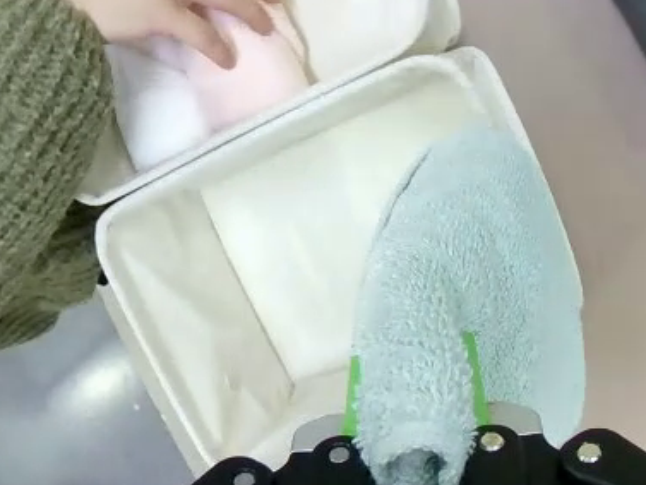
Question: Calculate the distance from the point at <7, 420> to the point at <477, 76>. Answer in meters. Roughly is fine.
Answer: They're about 2.44 meters apart.

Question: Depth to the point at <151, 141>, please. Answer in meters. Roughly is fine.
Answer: That's 0.44 meters.

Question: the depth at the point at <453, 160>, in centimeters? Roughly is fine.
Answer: Its depth is about 19 centimeters.

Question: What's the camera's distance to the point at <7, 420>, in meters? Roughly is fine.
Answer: Roughly 2.24 meters.

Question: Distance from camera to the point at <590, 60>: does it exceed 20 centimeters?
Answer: yes

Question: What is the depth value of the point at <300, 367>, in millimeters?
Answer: I'd say 545 millimeters.

